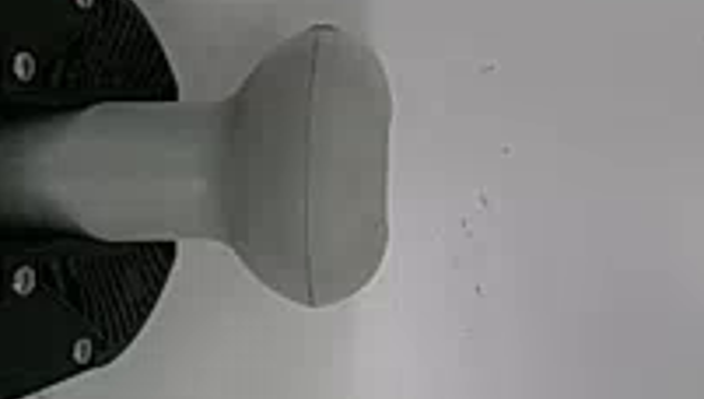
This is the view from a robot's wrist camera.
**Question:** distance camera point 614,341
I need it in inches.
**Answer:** Somewhere near 14 in.

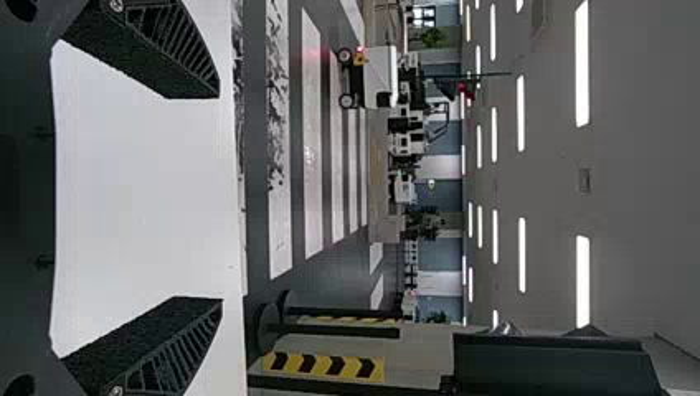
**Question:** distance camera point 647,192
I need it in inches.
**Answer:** Somewhere near 105 in.

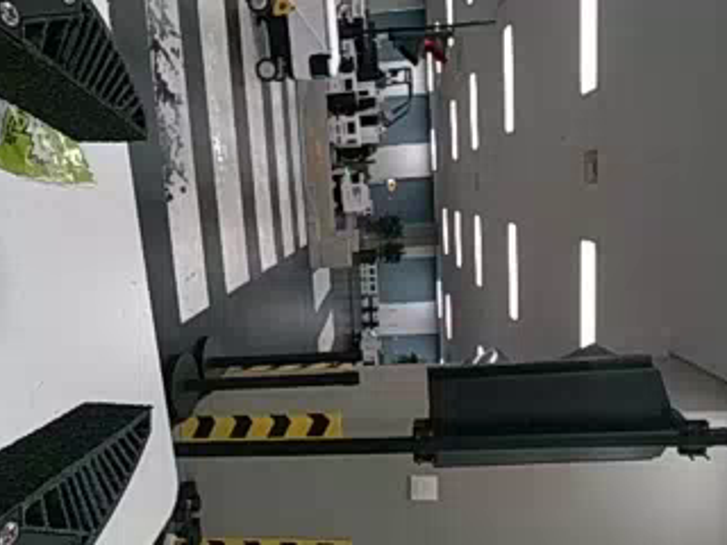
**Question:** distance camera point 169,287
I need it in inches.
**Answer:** Somewhere near 92 in.

